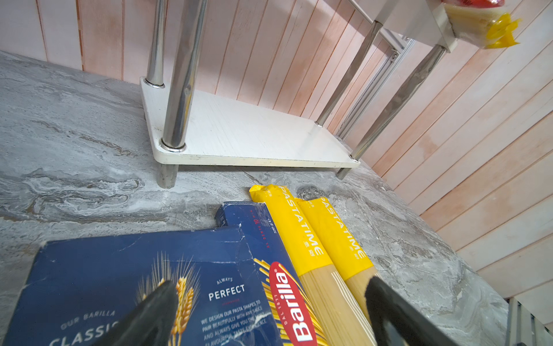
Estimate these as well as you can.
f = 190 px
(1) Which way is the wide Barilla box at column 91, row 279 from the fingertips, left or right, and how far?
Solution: Left by 11.0 centimeters.
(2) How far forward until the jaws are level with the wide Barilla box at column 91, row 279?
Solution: 2.1 centimeters.
